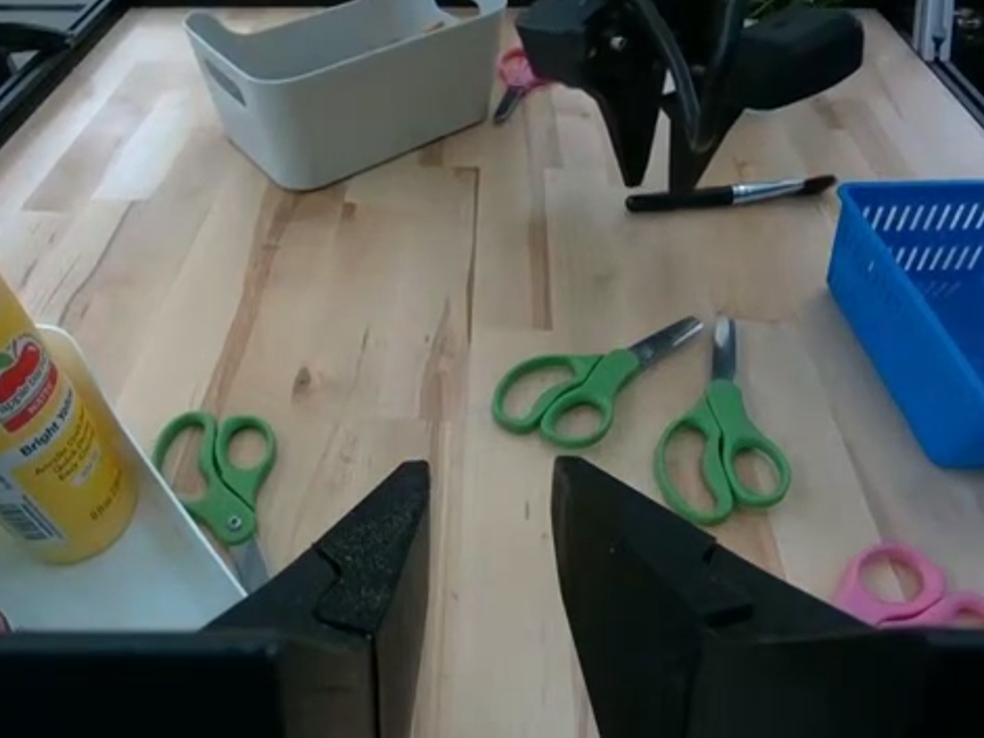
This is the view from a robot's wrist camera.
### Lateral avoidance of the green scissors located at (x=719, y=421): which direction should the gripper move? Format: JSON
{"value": "left"}

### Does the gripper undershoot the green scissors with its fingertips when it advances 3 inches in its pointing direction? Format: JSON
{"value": true}

